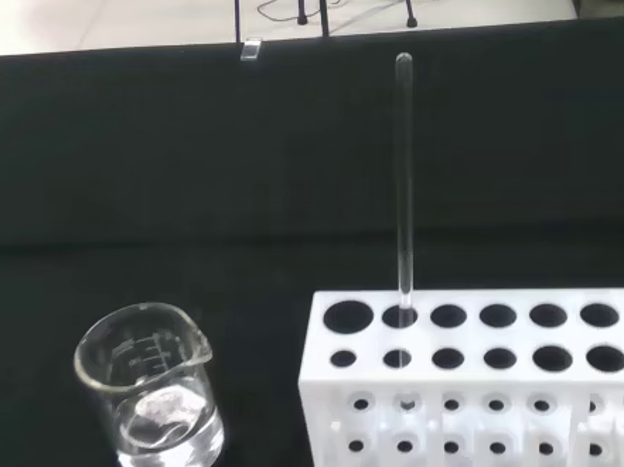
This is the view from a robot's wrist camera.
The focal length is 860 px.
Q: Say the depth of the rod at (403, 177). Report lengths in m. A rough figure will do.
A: Approx. 0.47 m.
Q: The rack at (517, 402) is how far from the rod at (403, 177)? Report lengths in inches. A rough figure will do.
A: Approx. 6 in.
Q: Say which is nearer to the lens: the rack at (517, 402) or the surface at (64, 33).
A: The rack at (517, 402).
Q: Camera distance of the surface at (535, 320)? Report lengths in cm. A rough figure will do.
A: Approx. 50 cm.
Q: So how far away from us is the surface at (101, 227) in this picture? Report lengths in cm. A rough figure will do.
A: Approx. 75 cm.
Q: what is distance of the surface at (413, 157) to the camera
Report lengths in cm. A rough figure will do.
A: Approx. 77 cm.
